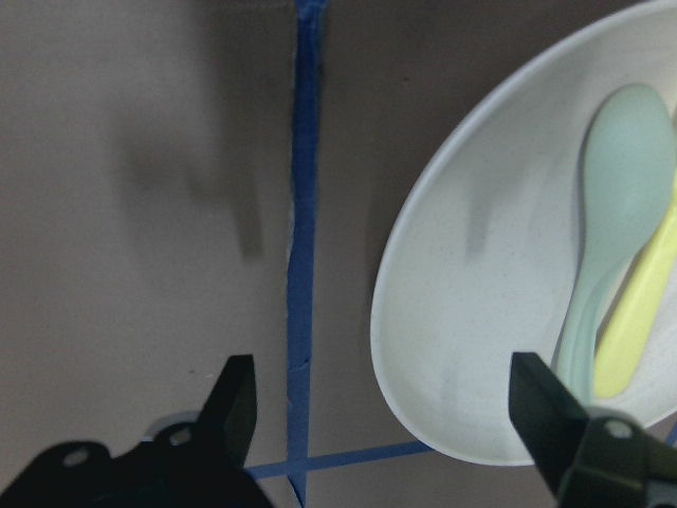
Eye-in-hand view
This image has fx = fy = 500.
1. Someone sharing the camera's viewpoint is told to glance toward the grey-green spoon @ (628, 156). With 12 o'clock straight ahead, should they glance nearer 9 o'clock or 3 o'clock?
3 o'clock
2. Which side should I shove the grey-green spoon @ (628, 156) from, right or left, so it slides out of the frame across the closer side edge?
Left
